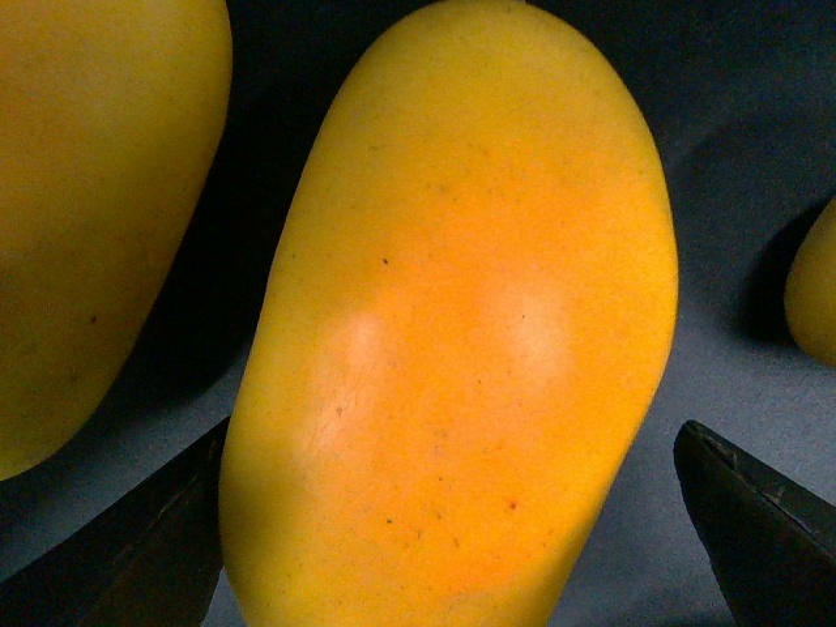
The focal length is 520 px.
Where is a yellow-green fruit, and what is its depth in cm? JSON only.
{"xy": [463, 345], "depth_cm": 6.5}
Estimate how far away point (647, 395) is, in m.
0.075
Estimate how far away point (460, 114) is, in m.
0.065
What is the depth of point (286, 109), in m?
0.102
